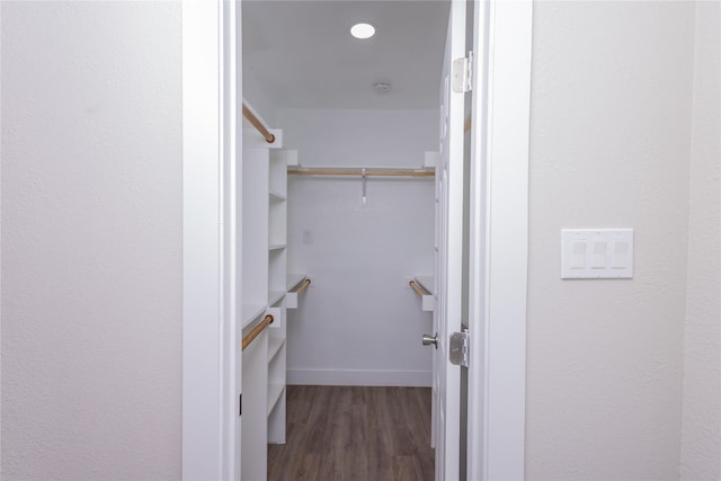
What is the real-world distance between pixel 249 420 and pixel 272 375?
0.45m

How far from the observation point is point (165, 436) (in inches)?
31.1

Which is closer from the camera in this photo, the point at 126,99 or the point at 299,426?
the point at 126,99

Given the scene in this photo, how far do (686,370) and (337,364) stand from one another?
2.61m

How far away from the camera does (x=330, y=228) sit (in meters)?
3.05

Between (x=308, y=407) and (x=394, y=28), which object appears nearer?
(x=394, y=28)

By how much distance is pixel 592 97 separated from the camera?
0.77m

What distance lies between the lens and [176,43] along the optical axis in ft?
2.55

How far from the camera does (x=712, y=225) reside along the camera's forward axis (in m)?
0.72

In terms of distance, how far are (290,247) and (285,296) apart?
0.86 meters

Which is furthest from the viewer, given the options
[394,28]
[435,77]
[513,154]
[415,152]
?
[415,152]

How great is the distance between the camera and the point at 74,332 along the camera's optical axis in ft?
2.61

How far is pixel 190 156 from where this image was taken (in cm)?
77

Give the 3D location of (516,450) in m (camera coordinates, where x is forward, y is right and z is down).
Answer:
(0.78, 0.34, 0.46)

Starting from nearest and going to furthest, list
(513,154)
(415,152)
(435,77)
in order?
(513,154), (435,77), (415,152)

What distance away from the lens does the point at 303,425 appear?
240cm

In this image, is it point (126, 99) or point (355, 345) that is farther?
point (355, 345)

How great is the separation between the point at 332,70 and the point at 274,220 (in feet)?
3.43

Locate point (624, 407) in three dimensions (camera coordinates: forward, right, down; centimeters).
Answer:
(78, 58, 37)

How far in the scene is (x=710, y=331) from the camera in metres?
0.73

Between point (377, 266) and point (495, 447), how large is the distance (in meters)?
2.31

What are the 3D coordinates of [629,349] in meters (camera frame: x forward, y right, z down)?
(0.78, 0.59, 0.24)

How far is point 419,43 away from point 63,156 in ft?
5.79
